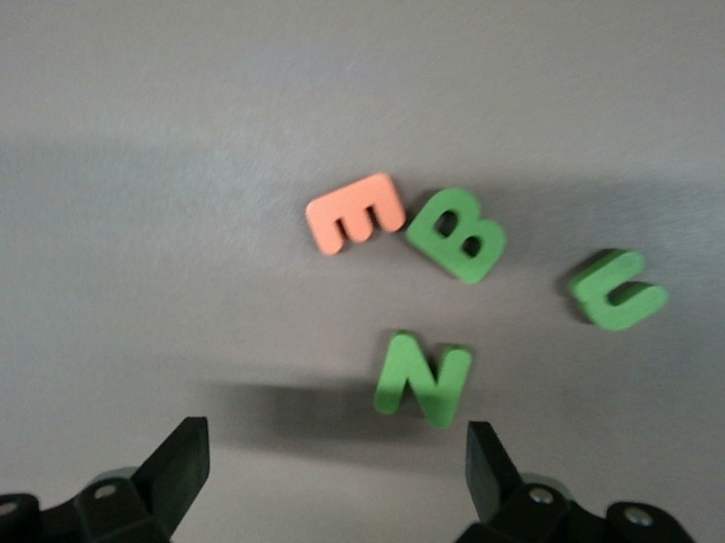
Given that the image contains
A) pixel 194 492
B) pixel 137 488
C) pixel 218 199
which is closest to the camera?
pixel 137 488

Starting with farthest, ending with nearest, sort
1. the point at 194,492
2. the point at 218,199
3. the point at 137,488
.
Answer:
the point at 218,199 > the point at 194,492 > the point at 137,488

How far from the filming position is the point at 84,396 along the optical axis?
18.1cm

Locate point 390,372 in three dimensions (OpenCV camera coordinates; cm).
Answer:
(0.9, 3.5, 16.1)

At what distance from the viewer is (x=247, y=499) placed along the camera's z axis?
182 millimetres

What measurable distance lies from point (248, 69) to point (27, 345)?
143mm

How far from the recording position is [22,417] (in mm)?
184

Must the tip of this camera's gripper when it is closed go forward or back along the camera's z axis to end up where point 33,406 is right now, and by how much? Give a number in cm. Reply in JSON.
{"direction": "forward", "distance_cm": 1.9}

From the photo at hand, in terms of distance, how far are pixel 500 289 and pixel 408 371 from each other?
45mm

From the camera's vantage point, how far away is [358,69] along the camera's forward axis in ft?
0.499

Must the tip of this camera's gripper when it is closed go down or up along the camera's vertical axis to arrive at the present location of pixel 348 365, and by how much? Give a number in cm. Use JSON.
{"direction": "up", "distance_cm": 2.8}

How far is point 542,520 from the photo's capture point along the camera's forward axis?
0.315 feet

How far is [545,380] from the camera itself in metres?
0.164

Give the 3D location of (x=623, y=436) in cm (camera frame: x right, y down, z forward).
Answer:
(9.8, 6.1, 16.5)

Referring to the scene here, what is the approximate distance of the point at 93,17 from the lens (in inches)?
6.16

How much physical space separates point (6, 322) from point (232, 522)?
125mm

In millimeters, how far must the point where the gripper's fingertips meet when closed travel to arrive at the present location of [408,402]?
30

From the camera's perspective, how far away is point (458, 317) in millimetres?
163

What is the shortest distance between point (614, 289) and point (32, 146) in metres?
0.224

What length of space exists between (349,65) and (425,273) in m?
0.078

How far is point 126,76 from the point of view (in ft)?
0.522

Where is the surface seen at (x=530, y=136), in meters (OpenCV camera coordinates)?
(0.057, -0.049, 0.151)

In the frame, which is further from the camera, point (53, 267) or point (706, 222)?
point (53, 267)

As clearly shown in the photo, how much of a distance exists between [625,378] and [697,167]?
0.078m

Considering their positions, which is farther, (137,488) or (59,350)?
(59,350)

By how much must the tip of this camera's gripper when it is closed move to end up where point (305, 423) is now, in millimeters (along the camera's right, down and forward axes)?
(-14, -3, 11)

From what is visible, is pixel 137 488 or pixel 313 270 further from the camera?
pixel 313 270
